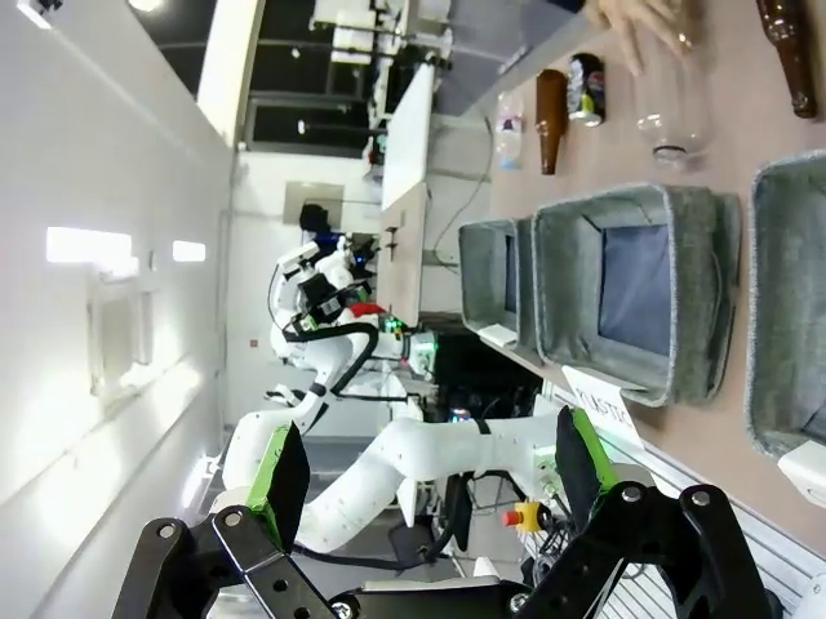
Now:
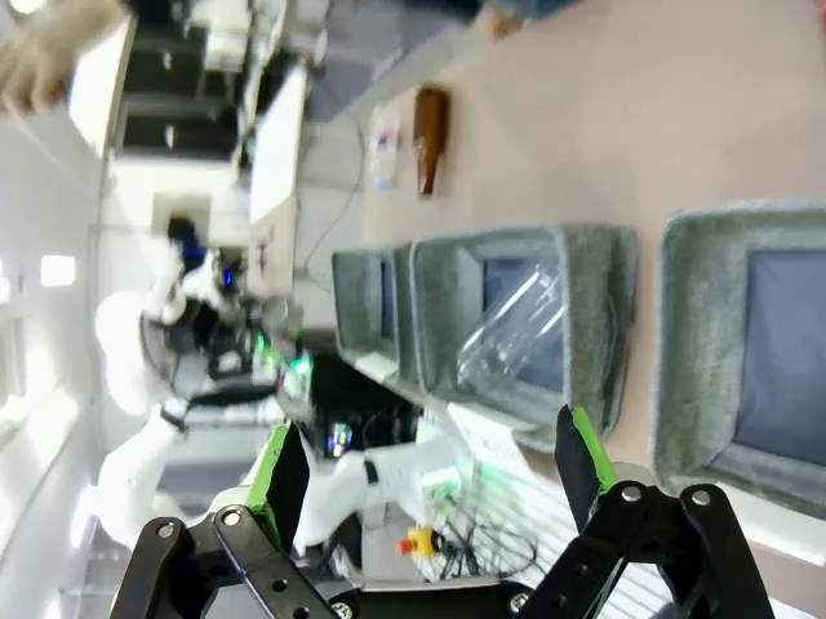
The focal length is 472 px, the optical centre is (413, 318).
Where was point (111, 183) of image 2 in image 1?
[243, 172]
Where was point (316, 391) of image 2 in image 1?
[439, 371]
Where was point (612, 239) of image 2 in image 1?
[717, 204]
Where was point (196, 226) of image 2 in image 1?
[329, 213]
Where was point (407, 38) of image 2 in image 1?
[529, 35]
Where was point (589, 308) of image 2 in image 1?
[695, 265]
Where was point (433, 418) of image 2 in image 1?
[550, 393]
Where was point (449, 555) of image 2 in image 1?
[553, 529]
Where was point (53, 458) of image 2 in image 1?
[172, 424]
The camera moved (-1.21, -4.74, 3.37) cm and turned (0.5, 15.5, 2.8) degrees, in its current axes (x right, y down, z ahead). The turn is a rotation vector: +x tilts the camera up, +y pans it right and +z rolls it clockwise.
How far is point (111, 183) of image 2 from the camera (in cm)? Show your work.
In image 1: (243, 172)
Lens distortion: too large to triangulate
Estimated depth ~ 435.8 cm
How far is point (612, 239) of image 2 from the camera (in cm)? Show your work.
In image 1: (717, 204)
Lens distortion: too large to triangulate
Estimated depth ~ 43.9 cm
